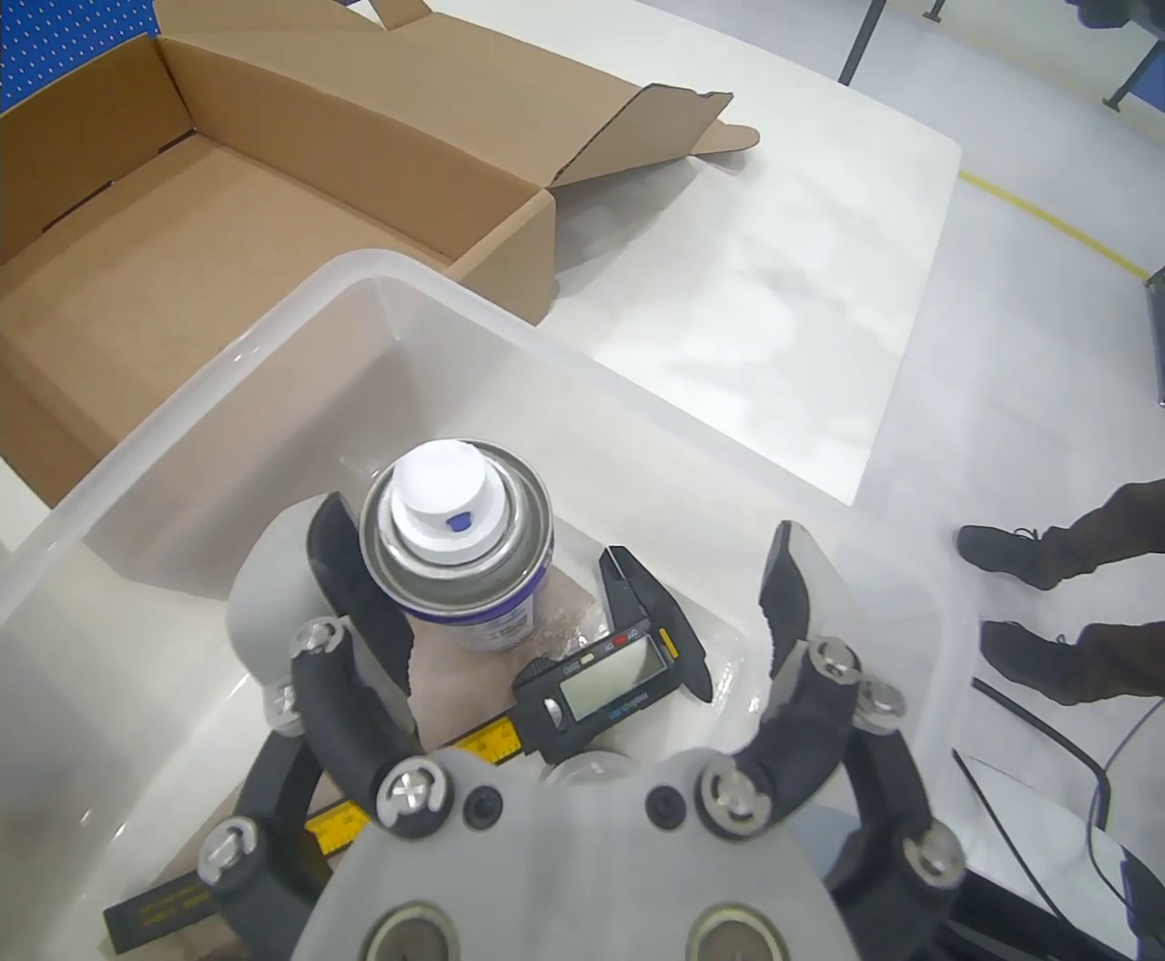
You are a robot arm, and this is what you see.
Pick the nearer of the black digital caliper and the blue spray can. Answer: The blue spray can.
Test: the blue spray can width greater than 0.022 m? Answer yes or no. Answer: Yes.
